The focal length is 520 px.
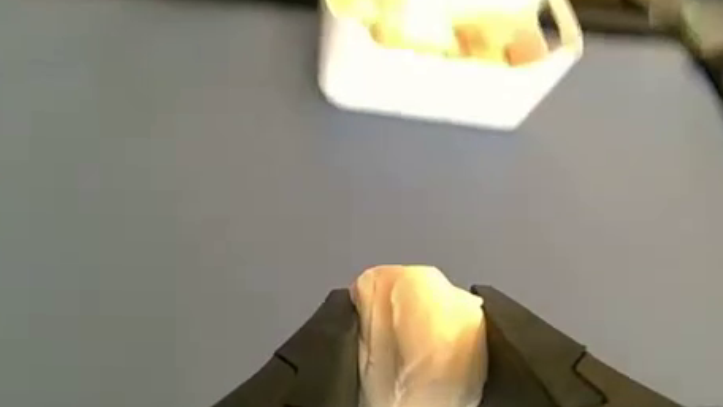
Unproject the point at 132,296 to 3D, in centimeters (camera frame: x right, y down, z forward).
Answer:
(-12.3, 5.0, 27.2)

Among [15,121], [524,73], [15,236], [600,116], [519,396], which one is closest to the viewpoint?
[519,396]

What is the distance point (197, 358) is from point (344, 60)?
23.4 centimetres

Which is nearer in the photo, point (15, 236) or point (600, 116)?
point (15, 236)

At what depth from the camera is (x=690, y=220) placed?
0.414 metres

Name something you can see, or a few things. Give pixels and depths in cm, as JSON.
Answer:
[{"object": "off-white garlic bulb", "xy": [417, 341], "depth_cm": 8.8}]

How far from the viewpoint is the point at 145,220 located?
30.3 cm

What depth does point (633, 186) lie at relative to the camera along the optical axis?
0.425 meters

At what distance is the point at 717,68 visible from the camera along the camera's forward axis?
0.561 metres

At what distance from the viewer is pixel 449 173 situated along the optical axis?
385 mm

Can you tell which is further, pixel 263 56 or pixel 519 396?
pixel 263 56

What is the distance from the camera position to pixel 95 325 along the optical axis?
0.848ft

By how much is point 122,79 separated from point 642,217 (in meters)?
0.402

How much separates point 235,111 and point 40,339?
0.196 meters

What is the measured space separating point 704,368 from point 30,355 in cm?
39.2

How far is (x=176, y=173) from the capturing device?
329mm

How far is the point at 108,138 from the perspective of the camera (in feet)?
1.097

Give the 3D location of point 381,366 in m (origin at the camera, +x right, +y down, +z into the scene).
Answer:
(0.003, 0.029, 0.089)
